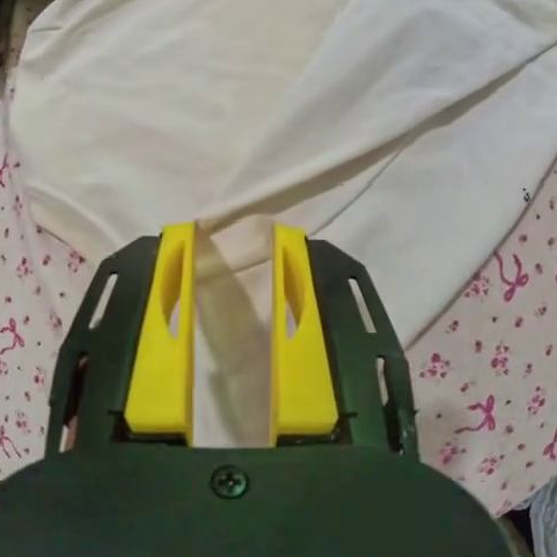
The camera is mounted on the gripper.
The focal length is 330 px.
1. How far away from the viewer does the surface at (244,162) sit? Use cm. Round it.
17 cm
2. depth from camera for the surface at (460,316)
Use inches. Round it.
7 in
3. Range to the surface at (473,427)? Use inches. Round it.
7 in
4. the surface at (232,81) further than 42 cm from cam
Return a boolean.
false
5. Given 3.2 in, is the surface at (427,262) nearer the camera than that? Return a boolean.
false
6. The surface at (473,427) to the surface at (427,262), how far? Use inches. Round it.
4 in
